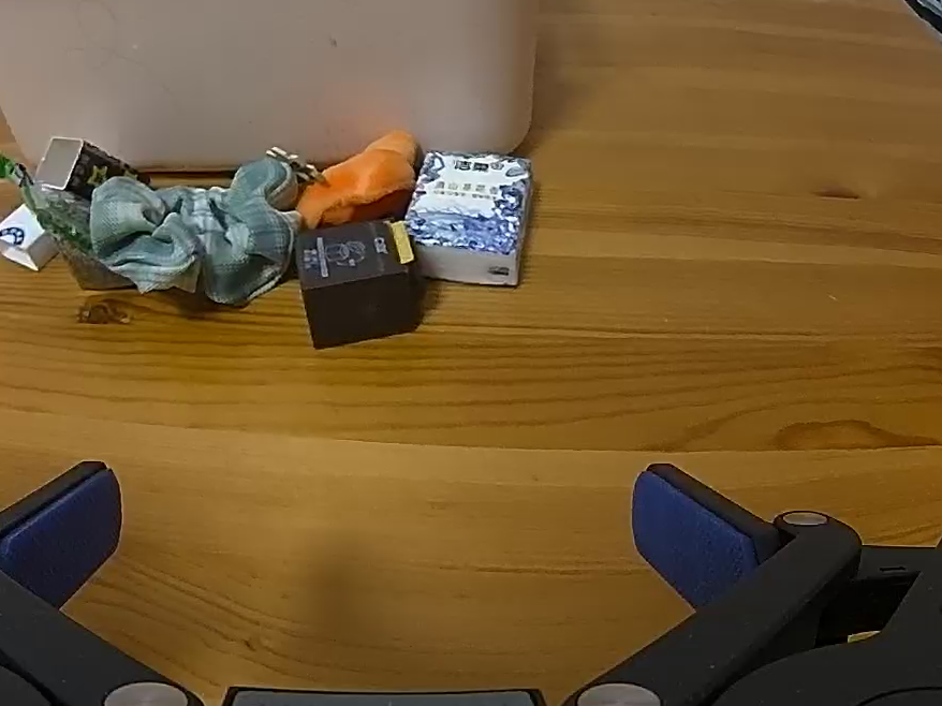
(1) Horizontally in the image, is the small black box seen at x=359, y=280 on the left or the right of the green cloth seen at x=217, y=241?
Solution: right
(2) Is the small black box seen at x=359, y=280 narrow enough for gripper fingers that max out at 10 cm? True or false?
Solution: true
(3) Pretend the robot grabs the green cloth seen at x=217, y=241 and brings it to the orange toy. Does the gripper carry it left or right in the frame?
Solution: right
